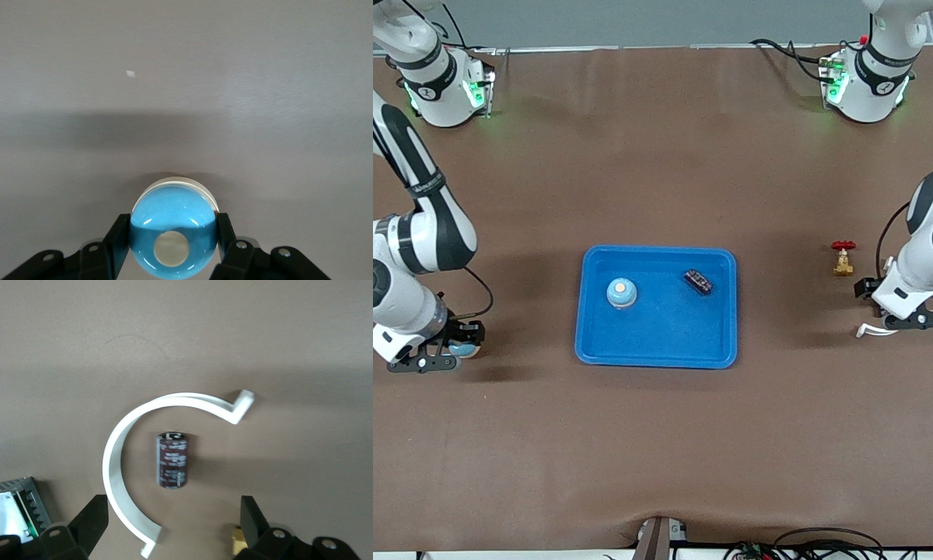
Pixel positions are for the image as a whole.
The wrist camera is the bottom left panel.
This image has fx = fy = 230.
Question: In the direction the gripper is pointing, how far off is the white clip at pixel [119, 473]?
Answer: 7.4 cm.

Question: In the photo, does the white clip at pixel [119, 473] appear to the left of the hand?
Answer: Yes.

